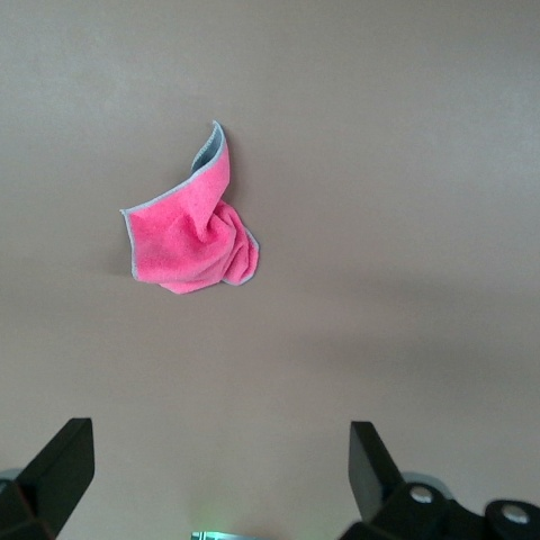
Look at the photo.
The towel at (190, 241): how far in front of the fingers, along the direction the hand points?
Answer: Estimated 358 millimeters.
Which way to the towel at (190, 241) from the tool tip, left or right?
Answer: I'd say left.
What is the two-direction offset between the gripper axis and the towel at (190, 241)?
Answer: Move 61 millimeters to the left and 55 millimeters up.
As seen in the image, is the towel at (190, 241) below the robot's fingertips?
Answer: No.
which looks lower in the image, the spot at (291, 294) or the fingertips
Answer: The fingertips are lower in the image.
